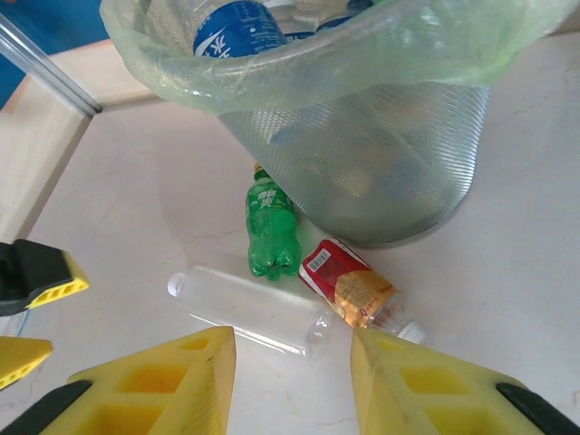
### Estimate the camera's range to the white cap at (411, 333). (in cm) Digits only.
30.9

### Is the green bottle at (270, 217) positioned less than 60 cm from the arm's fingertips? Yes or no?
yes

### The white cap at (411, 333) on the left side of the tool? Yes or no?
no

